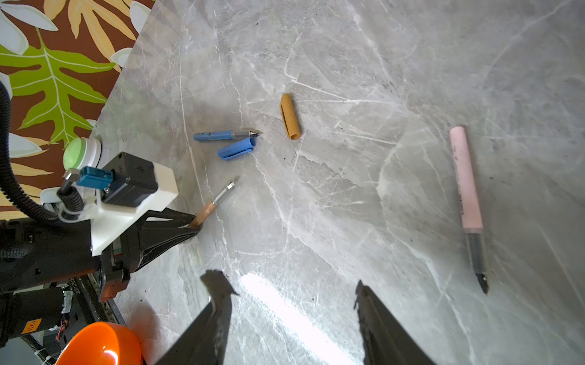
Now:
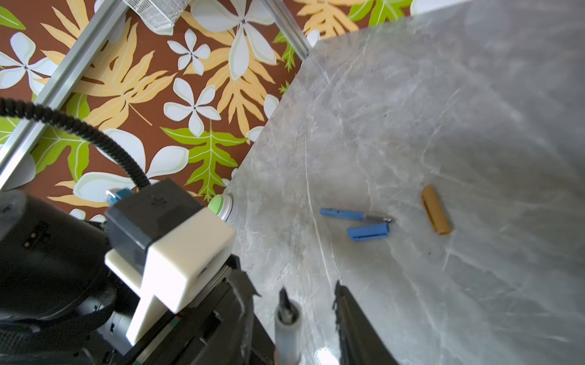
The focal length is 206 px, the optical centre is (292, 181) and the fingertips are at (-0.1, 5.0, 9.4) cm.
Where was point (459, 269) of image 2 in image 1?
[304, 167]
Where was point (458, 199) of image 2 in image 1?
[309, 104]
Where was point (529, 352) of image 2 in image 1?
[341, 218]
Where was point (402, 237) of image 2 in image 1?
[265, 148]
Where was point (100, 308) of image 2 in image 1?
out of view
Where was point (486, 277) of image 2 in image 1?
[321, 168]
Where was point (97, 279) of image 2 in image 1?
out of view
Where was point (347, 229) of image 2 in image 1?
[218, 151]
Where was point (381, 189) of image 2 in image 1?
[250, 104]
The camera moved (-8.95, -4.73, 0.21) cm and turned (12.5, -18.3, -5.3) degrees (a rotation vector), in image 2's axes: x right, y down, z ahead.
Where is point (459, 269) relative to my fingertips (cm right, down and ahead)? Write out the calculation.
Match in image 1: (304, 167)
Lens distortion: small
Without the rotation = (304, 167) rotated by (-12.5, 18.3, 5.3) degrees = (374, 218)
Parallax in x = 374 - 459 = -85 px
Pixels from centre = 374 - 292 = 82 px
Depth = (focal length × move right - pixels from centre × move ahead) / parallax = (206 × (-8.95) - 82 × 0.21) / (-85) = (-1843.7 - 17.22) / (-85) = -1860.92 / (-85) = 21.9 cm
Right of the camera ≈ 17.9 cm
Down from the camera ≈ 8.8 cm
From the fingertips = (right, down, depth) - fingertips = (17.9, 8.8, 21.9) - (-0.1, 5.0, 9.4) = (18.0, 3.8, 12.5) cm
Between the fingers? no
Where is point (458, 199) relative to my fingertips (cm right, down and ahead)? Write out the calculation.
Match in image 1: (309, 104)
Lens distortion: small
Without the rotation = (309, 104) rotated by (-12.5, 18.3, 5.3) degrees = (382, 153)
Parallax in x = 382 - 458 = -76 px
Pixels from centre = 382 - 292 = 90 px
Depth = (focal length × move right - pixels from centre × move ahead) / parallax = (206 × (-8.95) - 90 × 0.21) / (-76) = (-1843.7 - 18.9) / (-76) = -1862.6 / (-76) = 24.5 cm
Right of the camera ≈ 19.9 cm
Down from the camera ≈ 2.0 cm
From the fingertips = (right, down, depth) - fingertips = (19.9, 2.0, 24.5) - (-0.1, 5.0, 9.4) = (20.0, -3.0, 15.1) cm
Between the fingers? no
